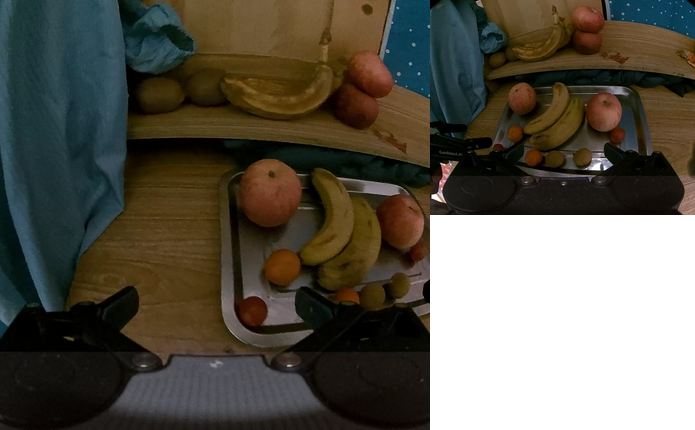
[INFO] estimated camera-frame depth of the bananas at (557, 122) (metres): 0.209
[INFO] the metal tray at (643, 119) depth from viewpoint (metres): 0.194
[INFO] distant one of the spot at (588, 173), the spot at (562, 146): spot at (562, 146)
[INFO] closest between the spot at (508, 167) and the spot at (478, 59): spot at (508, 167)
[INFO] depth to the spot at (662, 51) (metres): 0.222
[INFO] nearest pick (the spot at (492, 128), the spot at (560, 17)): spot at (560, 17)
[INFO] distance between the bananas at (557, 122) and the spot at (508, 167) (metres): 0.147
